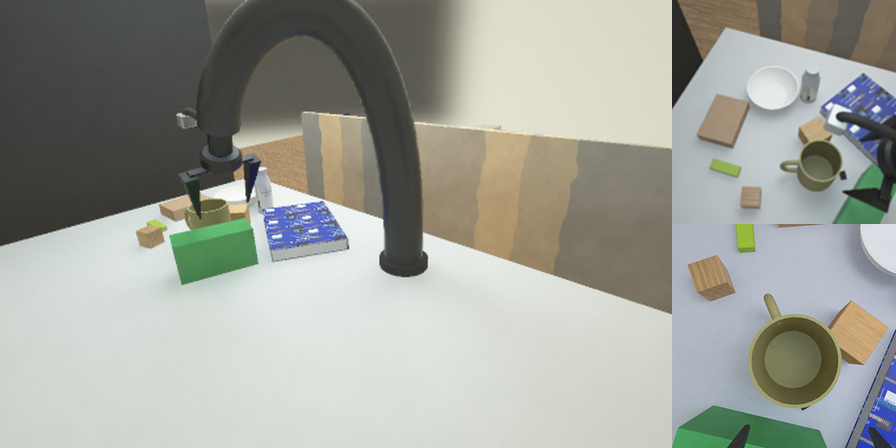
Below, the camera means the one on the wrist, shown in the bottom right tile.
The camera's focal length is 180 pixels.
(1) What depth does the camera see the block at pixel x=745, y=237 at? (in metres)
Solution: 0.258 metres
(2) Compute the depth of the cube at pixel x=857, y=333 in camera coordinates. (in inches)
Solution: 7.8 inches
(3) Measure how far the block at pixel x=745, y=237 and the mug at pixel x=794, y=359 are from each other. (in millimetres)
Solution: 181 millimetres
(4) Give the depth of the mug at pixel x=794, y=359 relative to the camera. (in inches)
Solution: 9.7 inches
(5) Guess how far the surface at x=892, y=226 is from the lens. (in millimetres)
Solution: 264 millimetres
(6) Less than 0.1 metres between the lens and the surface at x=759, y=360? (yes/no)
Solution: No
